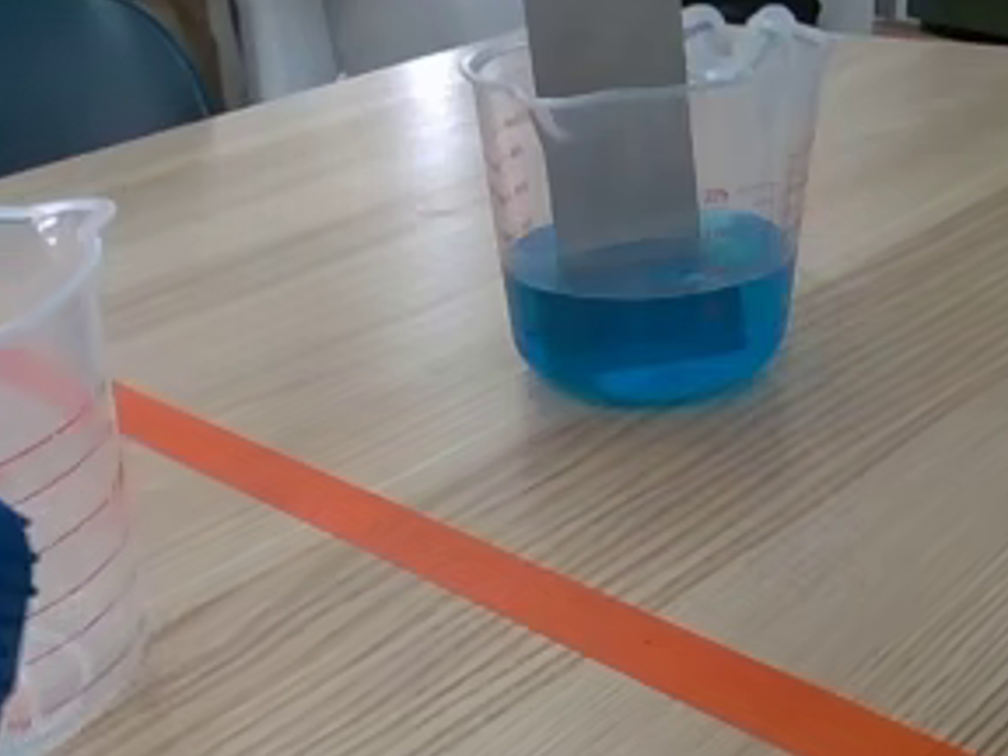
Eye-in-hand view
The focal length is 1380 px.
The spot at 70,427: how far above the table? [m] 0.065 m
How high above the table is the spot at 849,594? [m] 0.000 m
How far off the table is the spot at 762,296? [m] 0.027 m
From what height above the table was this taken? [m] 0.157 m
